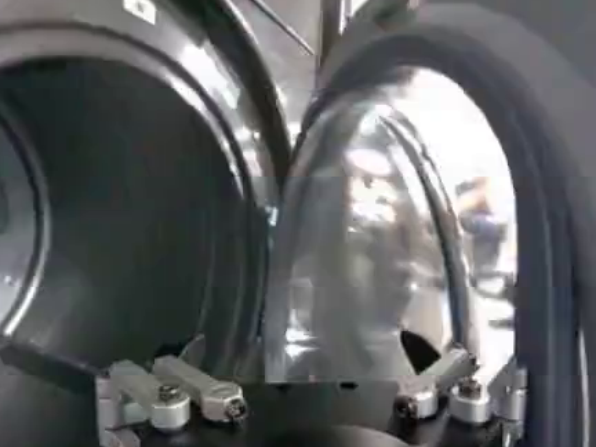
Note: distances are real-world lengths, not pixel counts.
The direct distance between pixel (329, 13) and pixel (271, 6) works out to 0.239 m.
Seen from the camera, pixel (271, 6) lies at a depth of 0.552 m.
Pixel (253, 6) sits 0.516 m from the camera.
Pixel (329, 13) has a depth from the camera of 0.759 m.
